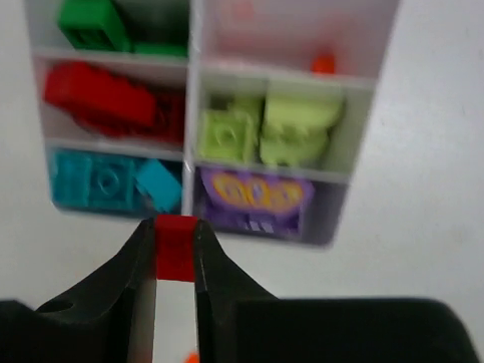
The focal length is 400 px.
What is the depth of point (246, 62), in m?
0.313
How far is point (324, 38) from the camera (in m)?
0.252
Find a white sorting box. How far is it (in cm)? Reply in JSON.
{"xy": [195, 54], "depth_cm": 20.6}
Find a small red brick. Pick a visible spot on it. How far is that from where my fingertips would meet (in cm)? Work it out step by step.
Where the fingertips would meet: pixel (177, 228), depth ≈ 14.9 cm
Small red brick: pixel (175, 250), depth ≈ 15.2 cm
Forward = object depth - fingertip depth = 15.2 - 14.9 = 0.3 cm
Right of the fingertips ≈ -0.1 cm
Down from the fingertips ≈ 0.9 cm
Distance = √(forward² + right² + down²) = √(0.3² + (-0.1)² + 0.9²) = 1.0 cm
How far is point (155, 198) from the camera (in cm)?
26.3
